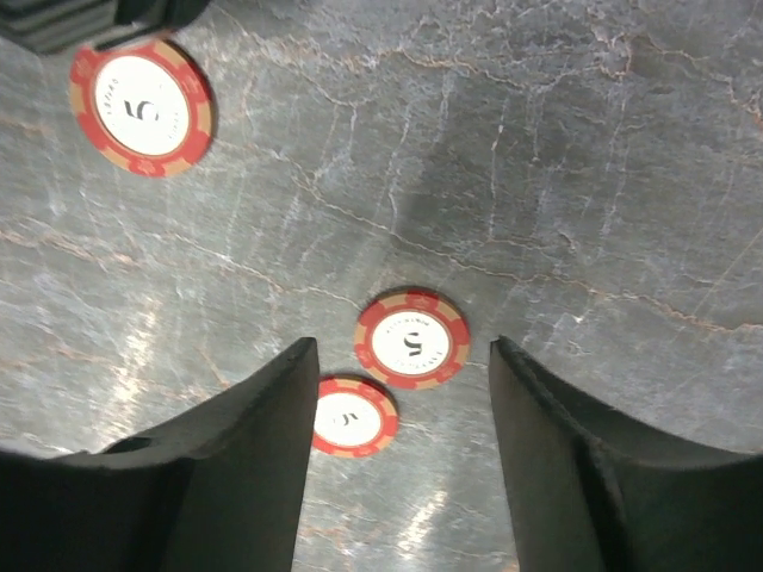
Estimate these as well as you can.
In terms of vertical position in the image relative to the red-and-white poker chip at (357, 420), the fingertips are further up.
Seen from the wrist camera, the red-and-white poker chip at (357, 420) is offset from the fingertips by 18 mm to the left.
